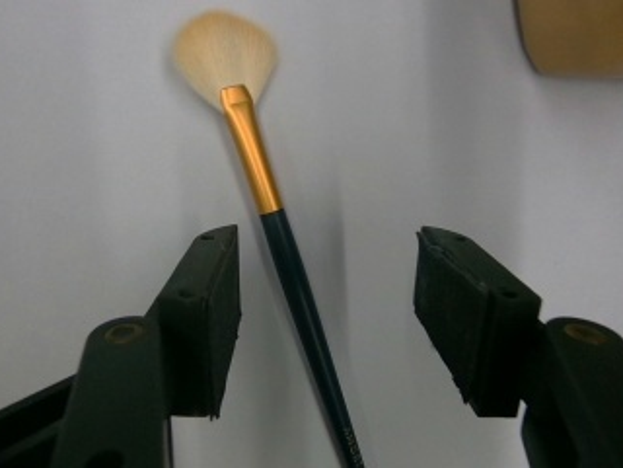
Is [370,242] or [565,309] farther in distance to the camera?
[565,309]

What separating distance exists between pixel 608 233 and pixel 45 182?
0.184 meters

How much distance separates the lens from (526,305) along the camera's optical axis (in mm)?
70

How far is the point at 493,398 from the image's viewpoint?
0.076 meters

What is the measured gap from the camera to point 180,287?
2.76 inches

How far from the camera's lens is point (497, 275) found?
0.252 feet

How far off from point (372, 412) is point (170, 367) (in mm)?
91

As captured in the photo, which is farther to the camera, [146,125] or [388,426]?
[388,426]

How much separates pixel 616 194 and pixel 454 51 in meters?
0.079

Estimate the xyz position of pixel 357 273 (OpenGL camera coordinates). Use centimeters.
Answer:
(1.4, -1.3, -13.4)

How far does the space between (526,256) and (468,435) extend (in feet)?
0.215

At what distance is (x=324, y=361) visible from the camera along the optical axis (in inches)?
5.02

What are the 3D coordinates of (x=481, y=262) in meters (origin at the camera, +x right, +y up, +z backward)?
(0.033, -0.005, -0.083)

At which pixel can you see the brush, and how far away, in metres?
(271,213), 0.118 metres

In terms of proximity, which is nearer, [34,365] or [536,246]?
[34,365]

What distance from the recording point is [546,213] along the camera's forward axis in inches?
5.84

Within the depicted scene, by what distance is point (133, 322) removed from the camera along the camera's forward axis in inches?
2.62

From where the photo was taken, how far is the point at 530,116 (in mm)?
143
